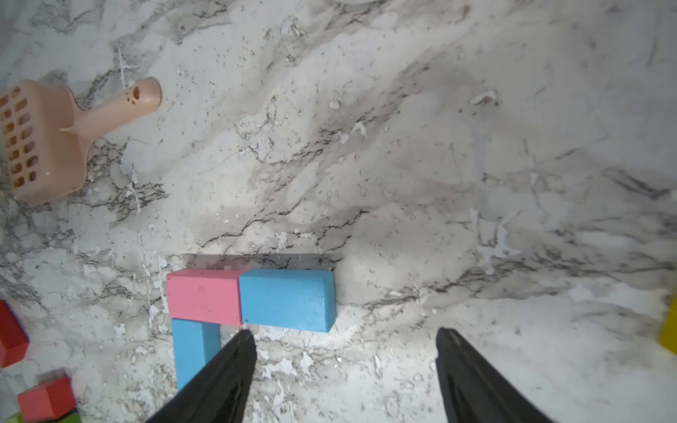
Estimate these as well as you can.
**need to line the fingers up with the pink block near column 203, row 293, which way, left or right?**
Left

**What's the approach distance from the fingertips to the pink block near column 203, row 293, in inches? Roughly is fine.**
2 in

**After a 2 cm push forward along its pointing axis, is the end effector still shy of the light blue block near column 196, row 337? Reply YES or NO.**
YES

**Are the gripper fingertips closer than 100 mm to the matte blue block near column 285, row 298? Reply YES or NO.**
YES

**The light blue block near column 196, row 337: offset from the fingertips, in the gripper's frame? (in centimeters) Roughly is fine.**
10 cm left, then 6 cm down, then 4 cm forward

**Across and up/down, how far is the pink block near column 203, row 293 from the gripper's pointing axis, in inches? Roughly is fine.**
4 in left, then 1 in down

